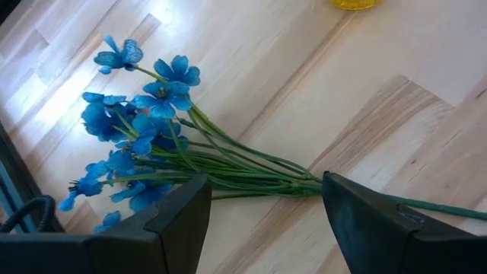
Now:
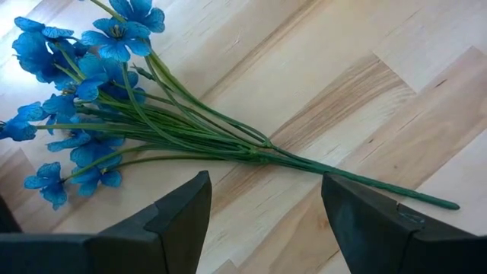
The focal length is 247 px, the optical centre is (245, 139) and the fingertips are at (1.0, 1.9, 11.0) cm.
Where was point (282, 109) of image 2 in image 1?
[318, 139]
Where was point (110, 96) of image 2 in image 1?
[159, 147]
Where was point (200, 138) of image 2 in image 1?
[243, 177]
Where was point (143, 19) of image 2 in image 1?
[182, 77]
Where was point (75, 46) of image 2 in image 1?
[127, 106]
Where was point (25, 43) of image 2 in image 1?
[90, 112]
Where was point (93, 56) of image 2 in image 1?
[143, 115]
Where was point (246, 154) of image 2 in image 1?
[288, 188]
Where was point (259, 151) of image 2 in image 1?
[301, 183]
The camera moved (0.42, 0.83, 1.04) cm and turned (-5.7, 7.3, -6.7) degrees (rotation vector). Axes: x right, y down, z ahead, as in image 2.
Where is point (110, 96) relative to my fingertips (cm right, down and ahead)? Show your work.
In image 1: (159, 147)
Lens distortion: small
Corrected for the turn = (159, 147) rotated by (5.7, -7.3, 6.7) degrees = (123, 110)
Parallax in y = 110 - 96 = 14 px
Pixels from centre = 110 - 139 = -29 px
Depth = (focal length * move down - pixels from centre * move ahead) / parallax = (247 * 0.83 - (-29) * 1.04) / 14 = (205.01 - (-30.16)) / 14 = 235.17 / 14 = 16.8 cm
Right of the camera = (x - centre x) * depth / focal length = (110 - 245) * 16.8 / 247 = -9.2 cm
Down from the camera = (y - centre y) * depth / focal length = (96 - 139) * 16.8 / 247 = -2.9 cm
From the fingertips = (right, down, depth) - fingertips = (-9.2, -2.9, 16.8) - (1.0, 1.9, 11.0) = (-10.2, -4.8, 5.8) cm
Would the fingertips close on that exact spot? no
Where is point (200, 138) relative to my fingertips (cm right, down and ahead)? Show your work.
In image 1: (243, 177)
Lens distortion: small
Corrected for the turn = (243, 177) rotated by (5.7, -7.3, 6.7) degrees = (209, 150)
Parallax in y = 150 - 138 = 12 px
Pixels from centre = 150 - 139 = 11 px
Depth = (focal length * move down - pixels from centre * move ahead) / parallax = (247 * 0.83 - 11 * 1.04) / 12 = (205.01 - 11.44) / 12 = 193.57 / 12 = 16.1 cm
Right of the camera = (x - centre x) * depth / focal length = (200 - 245) * 16.1 / 247 = -2.9 cm
Down from the camera = (y - centre y) * depth / focal length = (138 - 139) * 16.1 / 247 = -0.1 cm
From the fingertips = (right, down, depth) - fingertips = (-2.9, -0.1, 16.1) - (1.0, 1.9, 11.0) = (-3.9, -2.0, 5.1) cm
Would the fingertips close on that exact spot? no
